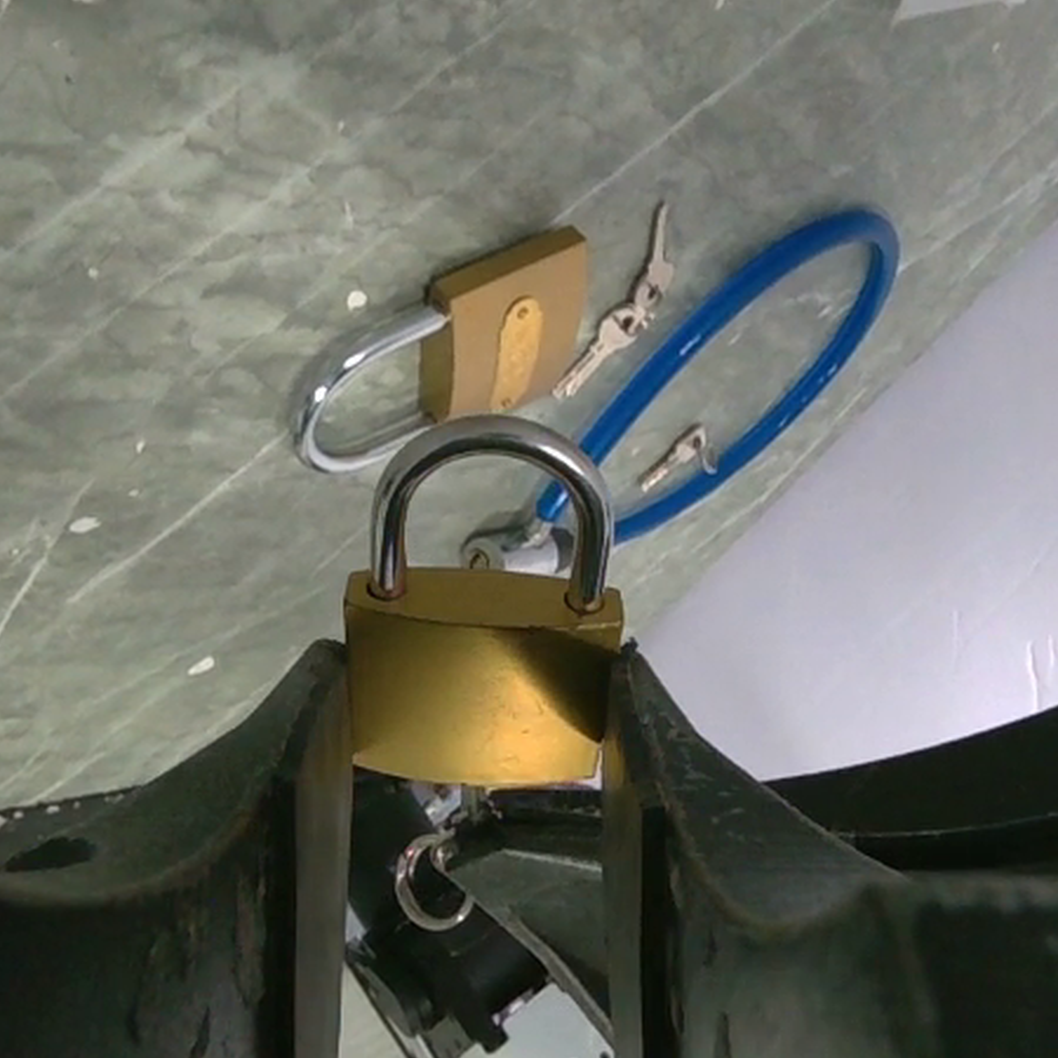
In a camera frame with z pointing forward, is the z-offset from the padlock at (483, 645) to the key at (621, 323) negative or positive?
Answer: positive
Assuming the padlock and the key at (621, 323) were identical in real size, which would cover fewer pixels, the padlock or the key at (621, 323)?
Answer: the key
